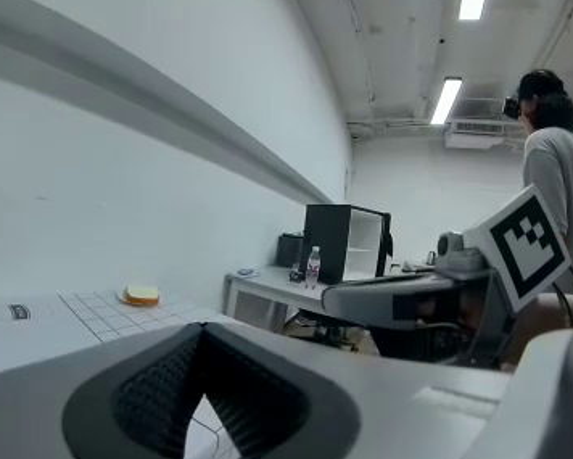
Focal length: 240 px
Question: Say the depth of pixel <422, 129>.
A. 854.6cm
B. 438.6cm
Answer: B

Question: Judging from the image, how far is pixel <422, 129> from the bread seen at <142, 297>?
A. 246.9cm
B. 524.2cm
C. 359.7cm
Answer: B

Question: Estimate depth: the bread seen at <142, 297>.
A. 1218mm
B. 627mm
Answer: B

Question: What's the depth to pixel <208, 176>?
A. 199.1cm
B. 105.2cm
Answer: B

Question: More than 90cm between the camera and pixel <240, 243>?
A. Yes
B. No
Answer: A

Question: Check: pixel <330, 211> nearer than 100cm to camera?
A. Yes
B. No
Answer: B

